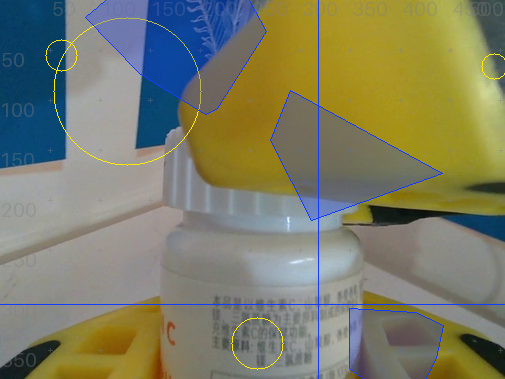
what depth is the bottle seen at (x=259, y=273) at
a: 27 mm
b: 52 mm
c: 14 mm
b

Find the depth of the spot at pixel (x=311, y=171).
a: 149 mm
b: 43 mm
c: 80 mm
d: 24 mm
b

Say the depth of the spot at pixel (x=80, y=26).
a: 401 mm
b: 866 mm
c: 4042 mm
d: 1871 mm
a

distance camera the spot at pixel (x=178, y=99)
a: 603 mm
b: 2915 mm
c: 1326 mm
a

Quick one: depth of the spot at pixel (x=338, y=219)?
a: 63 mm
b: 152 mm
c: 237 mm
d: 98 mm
a

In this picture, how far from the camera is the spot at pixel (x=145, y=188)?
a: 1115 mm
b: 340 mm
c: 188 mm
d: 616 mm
d

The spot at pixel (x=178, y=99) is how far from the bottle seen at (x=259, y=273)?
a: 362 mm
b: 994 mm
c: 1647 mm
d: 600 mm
d

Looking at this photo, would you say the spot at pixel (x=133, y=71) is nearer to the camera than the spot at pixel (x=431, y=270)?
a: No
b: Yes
b

